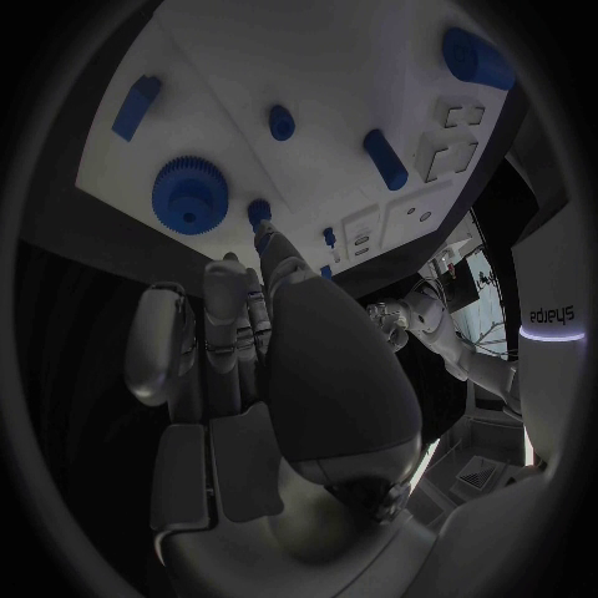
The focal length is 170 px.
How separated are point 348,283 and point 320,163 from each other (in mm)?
367

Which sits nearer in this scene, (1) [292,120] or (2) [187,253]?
(1) [292,120]

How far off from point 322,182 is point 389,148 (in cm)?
5.9

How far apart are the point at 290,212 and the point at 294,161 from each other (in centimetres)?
5.6

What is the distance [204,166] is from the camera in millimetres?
92

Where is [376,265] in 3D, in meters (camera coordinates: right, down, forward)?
(0.210, -0.066, 0.397)

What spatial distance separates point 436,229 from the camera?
297mm

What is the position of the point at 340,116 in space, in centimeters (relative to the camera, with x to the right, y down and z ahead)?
(2.9, -9.4, 8.1)

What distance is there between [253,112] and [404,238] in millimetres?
324

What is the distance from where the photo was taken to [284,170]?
111mm

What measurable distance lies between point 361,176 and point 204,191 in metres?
0.130

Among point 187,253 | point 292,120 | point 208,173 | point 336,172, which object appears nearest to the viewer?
point 292,120

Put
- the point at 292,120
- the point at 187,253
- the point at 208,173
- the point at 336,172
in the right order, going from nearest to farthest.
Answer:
the point at 292,120 < the point at 208,173 < the point at 336,172 < the point at 187,253

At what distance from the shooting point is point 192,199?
9.7 centimetres

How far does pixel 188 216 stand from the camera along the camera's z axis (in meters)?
0.110

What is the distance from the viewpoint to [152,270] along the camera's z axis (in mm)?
170

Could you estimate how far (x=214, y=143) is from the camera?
87 millimetres

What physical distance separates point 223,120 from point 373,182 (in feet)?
0.495

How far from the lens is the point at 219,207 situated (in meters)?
0.120

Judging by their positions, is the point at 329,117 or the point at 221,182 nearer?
the point at 329,117

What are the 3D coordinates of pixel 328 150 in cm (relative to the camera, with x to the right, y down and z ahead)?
(2.4, -8.6, 10.2)

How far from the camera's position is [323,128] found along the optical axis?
8.8 centimetres

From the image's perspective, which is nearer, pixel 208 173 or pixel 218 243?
pixel 208 173
